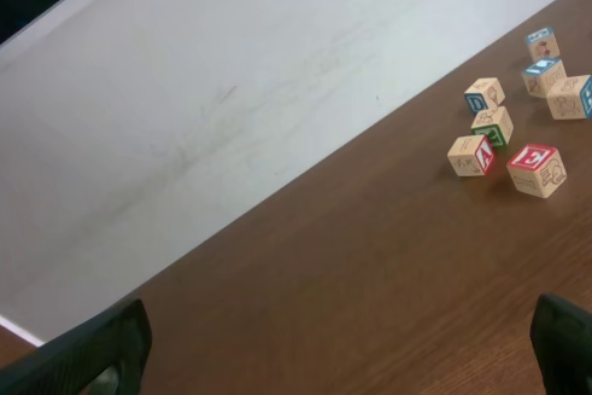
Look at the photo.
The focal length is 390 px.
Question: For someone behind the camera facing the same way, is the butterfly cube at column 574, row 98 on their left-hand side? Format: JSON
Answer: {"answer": "no"}

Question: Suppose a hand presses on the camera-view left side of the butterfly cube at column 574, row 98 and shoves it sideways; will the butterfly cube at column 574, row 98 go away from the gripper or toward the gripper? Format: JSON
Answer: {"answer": "away from the gripper"}

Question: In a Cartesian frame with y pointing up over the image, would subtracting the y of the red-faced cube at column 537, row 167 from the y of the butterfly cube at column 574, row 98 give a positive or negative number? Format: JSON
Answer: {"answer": "positive"}

